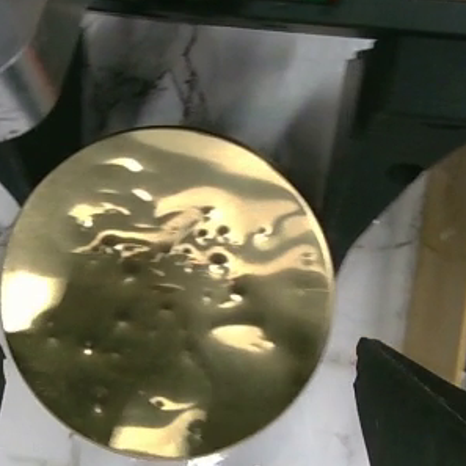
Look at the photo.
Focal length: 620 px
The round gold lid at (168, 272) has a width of 8.0 cm.
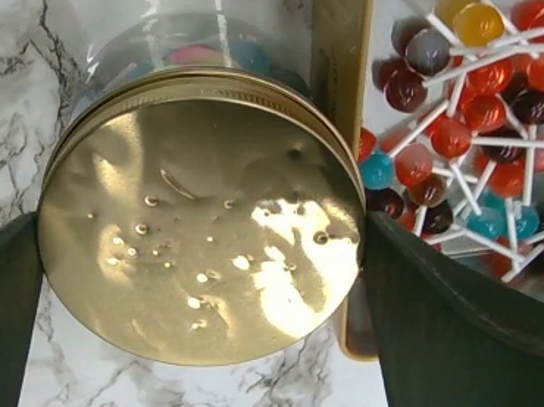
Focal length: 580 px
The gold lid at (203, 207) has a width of 7.7 cm.
